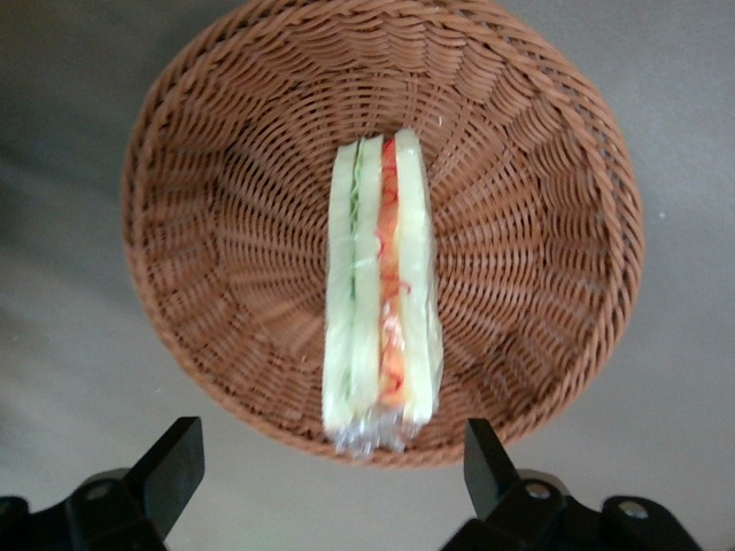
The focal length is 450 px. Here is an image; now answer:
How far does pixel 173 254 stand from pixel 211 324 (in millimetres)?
57

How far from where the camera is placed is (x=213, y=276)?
313mm

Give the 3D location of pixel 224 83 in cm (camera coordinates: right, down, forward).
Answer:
(-7.8, -10.6, 23.7)

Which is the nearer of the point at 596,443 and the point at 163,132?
the point at 163,132

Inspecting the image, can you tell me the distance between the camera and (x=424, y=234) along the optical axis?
0.719ft

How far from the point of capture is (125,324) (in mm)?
367

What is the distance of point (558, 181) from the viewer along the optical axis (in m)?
0.240

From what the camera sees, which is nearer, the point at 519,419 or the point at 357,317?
the point at 357,317

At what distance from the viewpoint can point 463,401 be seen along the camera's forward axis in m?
0.309

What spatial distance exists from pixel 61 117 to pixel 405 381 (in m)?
0.288

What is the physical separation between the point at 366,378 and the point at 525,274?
13.5cm

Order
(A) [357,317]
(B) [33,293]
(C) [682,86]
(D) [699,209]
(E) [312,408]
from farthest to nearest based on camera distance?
(B) [33,293] → (E) [312,408] → (D) [699,209] → (C) [682,86] → (A) [357,317]

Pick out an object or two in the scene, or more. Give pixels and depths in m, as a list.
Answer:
- basket [207,138]: 0.262 m

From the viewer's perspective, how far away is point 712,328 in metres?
0.288

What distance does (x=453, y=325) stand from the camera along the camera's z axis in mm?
298

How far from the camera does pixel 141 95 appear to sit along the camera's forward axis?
28.1 centimetres

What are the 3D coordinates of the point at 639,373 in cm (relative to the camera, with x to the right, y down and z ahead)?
(18.8, 6.5, 31.0)

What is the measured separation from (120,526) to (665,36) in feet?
0.977
